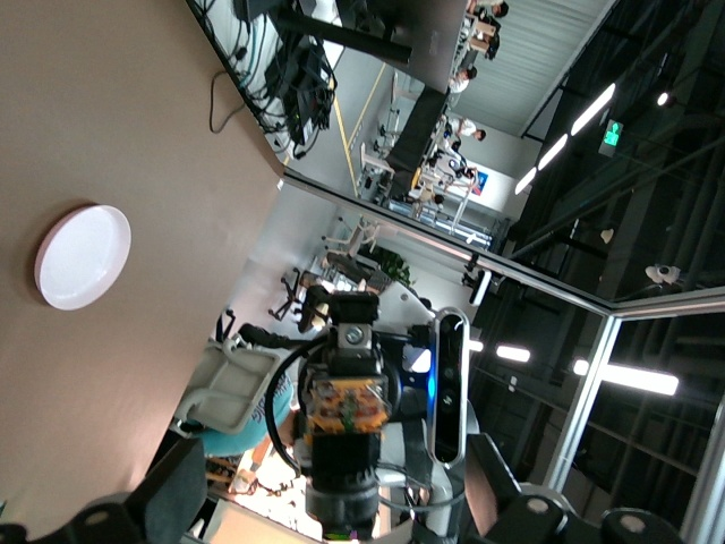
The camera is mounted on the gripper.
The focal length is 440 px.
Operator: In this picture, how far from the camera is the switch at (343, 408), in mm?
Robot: 327mm
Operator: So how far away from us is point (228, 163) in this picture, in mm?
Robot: 1078mm
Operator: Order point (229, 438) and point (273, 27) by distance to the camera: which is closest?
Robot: point (273, 27)
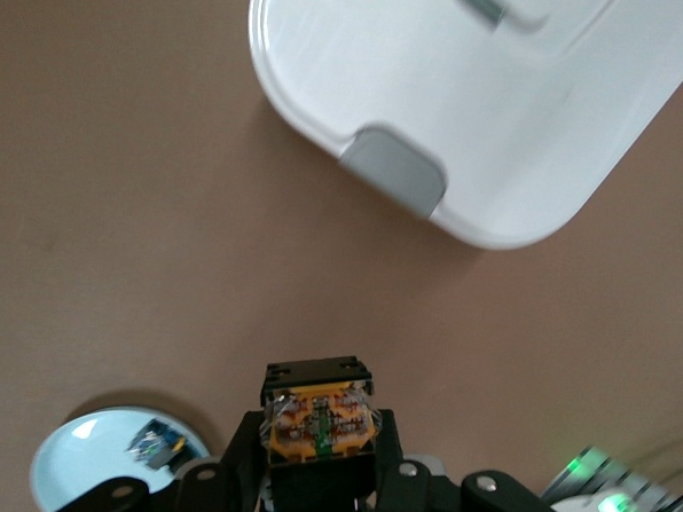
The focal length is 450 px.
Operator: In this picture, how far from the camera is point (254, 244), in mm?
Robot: 427mm
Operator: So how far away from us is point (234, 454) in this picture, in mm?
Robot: 129mm
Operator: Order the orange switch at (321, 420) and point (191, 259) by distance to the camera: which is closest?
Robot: the orange switch at (321, 420)
